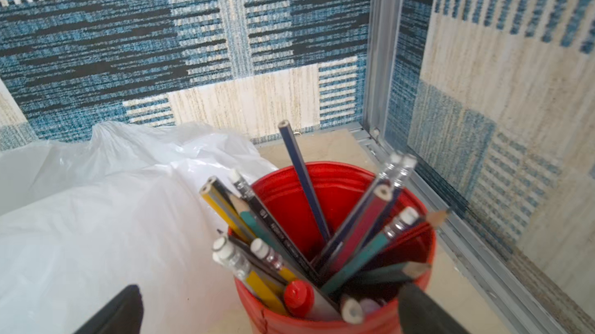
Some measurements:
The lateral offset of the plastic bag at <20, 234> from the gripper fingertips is 0.141m to the left.
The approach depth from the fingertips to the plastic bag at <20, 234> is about 0.054m.
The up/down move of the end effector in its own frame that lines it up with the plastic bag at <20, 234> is 0.021m down.
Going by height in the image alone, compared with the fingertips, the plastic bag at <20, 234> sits higher.
